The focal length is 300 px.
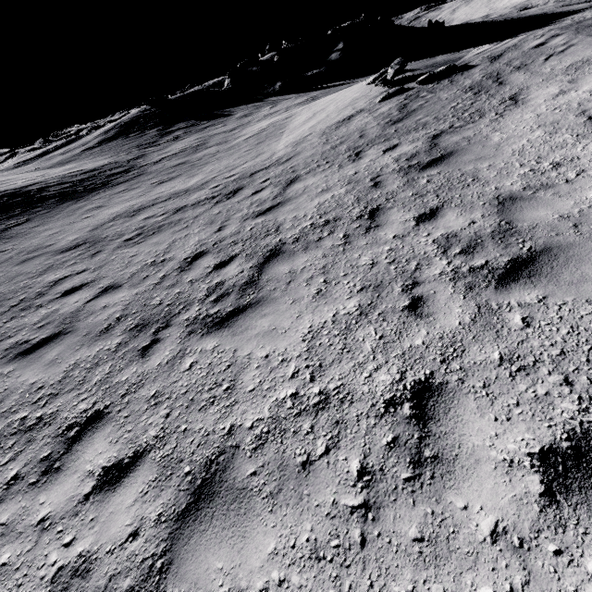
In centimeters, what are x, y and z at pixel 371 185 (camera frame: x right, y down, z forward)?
(176, -258, 692)

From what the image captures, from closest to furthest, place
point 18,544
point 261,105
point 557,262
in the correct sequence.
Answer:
point 18,544 < point 557,262 < point 261,105

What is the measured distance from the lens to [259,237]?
6797mm

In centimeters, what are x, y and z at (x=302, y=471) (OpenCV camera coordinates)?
(5, 157, 265)

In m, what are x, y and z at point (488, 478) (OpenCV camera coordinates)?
(1.45, 1.37, 2.22)

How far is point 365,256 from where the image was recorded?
16.3 feet

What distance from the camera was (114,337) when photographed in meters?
5.32

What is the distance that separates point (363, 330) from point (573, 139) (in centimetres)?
574

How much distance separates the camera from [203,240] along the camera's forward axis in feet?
24.9

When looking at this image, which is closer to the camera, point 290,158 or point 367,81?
point 290,158

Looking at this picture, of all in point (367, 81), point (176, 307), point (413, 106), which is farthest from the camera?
point (367, 81)

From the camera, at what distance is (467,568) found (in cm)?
191

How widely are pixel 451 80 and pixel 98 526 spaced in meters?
14.4

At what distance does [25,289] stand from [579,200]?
39.7 ft

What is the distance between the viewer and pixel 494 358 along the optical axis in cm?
294

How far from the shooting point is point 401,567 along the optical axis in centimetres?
200

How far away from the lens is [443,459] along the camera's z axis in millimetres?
2404

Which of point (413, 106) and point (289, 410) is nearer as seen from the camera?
point (289, 410)

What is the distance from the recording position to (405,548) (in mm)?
2064

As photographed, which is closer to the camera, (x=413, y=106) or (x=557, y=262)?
(x=557, y=262)

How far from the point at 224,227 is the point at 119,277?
2.85 m

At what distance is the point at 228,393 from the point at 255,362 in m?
0.52

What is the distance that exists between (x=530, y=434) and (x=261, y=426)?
2.37 meters
